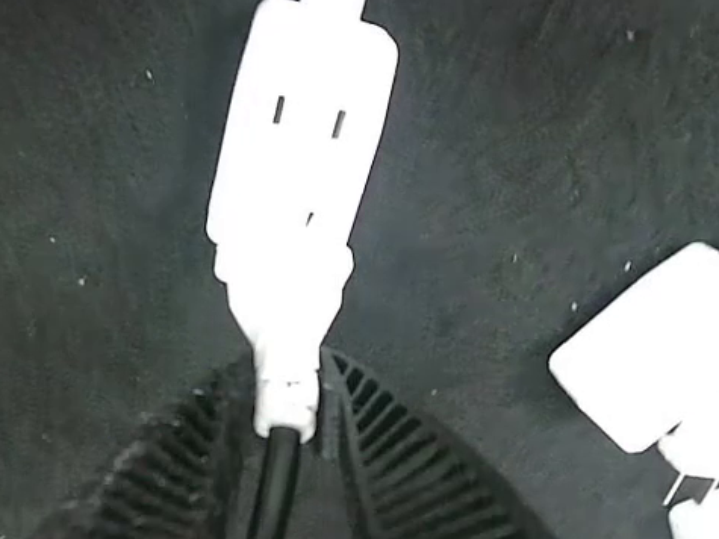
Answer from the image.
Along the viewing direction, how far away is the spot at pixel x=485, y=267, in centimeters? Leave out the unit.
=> 17.5
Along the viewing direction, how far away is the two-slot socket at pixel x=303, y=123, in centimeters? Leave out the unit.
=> 13.7
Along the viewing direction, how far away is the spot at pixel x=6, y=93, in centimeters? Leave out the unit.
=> 14.1
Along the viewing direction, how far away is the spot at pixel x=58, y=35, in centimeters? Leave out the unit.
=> 13.7
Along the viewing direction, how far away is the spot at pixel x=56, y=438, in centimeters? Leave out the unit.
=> 18.2
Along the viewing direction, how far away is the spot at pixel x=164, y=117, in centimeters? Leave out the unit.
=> 14.7
